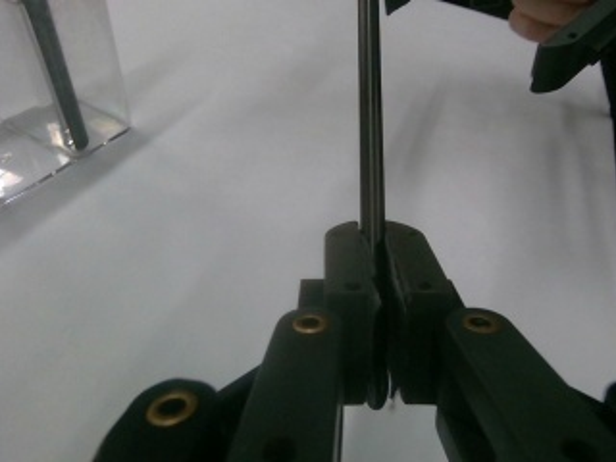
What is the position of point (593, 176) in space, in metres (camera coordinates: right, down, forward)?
(0.201, -0.039, 0.281)

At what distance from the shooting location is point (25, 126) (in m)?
0.197

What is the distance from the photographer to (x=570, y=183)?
271mm

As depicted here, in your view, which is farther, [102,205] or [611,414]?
[102,205]

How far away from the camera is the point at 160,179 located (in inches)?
9.07

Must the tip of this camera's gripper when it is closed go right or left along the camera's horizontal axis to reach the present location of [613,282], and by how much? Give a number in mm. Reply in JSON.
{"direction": "right", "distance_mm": 148}

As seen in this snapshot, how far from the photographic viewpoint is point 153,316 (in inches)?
6.90

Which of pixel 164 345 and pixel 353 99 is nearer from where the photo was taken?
pixel 164 345

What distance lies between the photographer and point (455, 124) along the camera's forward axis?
0.306 metres

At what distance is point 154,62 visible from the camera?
31.3 centimetres

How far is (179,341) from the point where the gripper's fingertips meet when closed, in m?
0.095

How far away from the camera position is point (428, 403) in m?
0.079

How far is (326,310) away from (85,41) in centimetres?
19.7

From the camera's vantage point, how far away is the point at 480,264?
0.701ft

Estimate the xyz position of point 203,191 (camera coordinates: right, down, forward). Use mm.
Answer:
(-56, -21, 228)

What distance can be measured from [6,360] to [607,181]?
350 mm

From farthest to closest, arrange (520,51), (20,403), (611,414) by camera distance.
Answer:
(520,51) > (20,403) > (611,414)

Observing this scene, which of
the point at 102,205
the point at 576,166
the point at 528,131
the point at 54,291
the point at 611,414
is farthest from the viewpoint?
the point at 528,131

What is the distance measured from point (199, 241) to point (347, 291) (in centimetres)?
13.9

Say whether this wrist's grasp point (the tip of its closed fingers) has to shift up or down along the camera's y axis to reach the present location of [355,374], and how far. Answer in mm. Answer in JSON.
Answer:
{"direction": "down", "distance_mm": 19}

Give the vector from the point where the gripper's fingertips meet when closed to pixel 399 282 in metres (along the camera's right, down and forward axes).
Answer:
(0.002, 0.003, -0.029)

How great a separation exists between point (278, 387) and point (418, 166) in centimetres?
23.0

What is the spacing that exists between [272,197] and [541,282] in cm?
14.9

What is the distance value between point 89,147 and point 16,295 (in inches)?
3.66

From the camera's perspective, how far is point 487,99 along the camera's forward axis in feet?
1.108

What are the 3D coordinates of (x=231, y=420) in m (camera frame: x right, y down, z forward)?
(-0.011, 0.029, 0.063)

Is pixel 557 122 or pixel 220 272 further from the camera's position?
pixel 557 122
